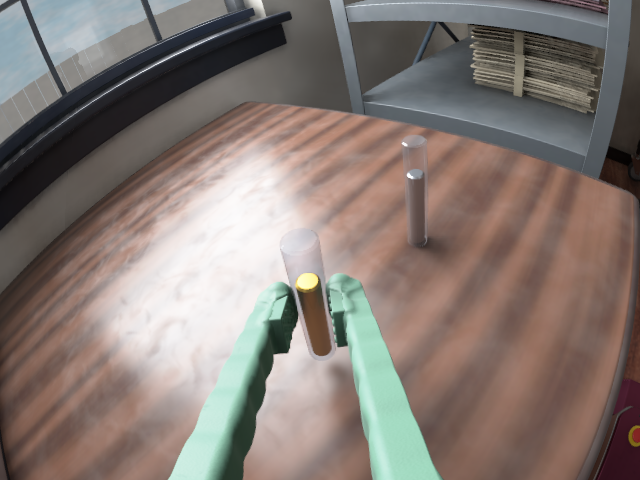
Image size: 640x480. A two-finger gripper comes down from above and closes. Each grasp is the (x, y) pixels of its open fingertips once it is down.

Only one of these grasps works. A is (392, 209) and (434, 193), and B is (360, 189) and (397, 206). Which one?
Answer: A

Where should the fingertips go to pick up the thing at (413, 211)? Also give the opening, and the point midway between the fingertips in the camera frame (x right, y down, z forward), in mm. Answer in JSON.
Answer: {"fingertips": [[394, 204], [441, 203]], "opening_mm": 38, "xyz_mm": [78, -28, 249]}

